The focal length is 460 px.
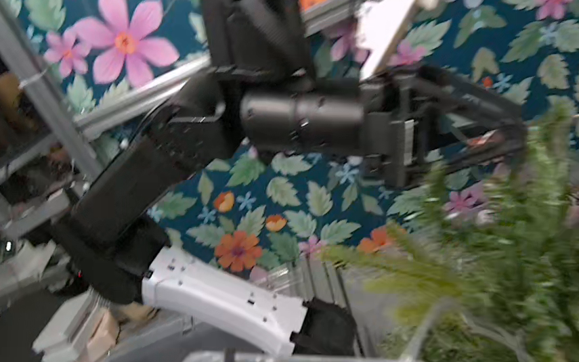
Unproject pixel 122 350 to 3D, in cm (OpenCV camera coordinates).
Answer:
(-32.3, 30.9, 86.0)

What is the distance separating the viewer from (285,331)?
516mm

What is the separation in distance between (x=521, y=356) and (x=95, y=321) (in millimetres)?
830

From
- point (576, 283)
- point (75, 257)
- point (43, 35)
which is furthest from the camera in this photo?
point (43, 35)

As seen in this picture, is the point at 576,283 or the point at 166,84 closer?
the point at 576,283

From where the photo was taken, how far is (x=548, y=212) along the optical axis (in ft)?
0.807

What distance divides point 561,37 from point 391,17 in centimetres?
59.3

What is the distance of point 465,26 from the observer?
735 mm

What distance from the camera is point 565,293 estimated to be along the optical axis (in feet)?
0.770

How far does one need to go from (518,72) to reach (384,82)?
22.51 inches

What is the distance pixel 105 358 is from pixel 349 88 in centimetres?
76.2

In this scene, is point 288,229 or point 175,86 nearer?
point 175,86

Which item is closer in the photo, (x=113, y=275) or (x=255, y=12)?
(x=255, y=12)

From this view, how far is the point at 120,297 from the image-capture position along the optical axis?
1.724 feet

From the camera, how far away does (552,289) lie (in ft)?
0.766

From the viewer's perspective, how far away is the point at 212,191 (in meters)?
0.803

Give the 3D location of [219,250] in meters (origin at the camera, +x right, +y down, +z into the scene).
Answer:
(-0.131, 0.125, 0.851)

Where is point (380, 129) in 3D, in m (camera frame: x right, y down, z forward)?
(0.060, -0.030, 0.303)

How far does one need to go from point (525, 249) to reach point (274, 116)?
0.186 metres

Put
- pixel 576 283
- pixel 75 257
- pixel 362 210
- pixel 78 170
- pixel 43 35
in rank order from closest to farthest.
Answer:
pixel 576 283
pixel 75 257
pixel 43 35
pixel 78 170
pixel 362 210

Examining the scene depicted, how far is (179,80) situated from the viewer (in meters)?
0.682

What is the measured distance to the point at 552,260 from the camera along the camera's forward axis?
0.239 meters

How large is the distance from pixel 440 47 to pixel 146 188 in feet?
1.759
